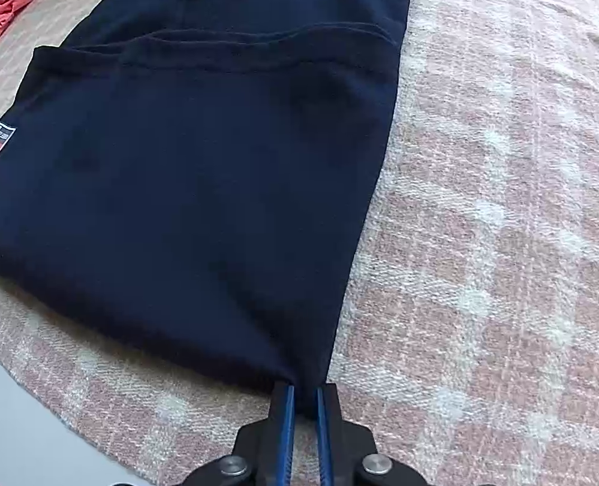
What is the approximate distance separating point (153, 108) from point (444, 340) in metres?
0.184

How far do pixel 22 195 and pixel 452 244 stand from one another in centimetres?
23.4

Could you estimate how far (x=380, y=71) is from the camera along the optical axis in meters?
0.168

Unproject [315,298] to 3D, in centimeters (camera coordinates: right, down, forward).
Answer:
(0.6, 2.0, 13.1)

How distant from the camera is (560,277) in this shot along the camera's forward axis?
0.122 metres

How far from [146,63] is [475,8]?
21.5 cm

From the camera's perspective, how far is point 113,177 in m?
0.169

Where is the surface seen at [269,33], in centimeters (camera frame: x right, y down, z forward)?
(-1.7, -12.5, 19.1)

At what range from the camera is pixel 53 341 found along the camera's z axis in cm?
14.9

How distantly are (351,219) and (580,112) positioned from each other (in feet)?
0.484

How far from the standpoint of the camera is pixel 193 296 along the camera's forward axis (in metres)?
0.137

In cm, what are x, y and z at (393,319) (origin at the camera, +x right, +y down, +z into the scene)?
(3.5, 2.8, 13.0)

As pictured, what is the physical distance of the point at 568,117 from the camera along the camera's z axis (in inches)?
5.81

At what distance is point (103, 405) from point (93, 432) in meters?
0.014

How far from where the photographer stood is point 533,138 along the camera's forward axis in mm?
146

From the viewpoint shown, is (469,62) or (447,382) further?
(469,62)

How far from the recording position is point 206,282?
0.139 m

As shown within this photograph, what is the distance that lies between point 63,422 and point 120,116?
166mm

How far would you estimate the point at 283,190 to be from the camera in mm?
150

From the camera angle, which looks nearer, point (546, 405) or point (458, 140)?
point (546, 405)

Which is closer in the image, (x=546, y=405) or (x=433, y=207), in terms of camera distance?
(x=546, y=405)
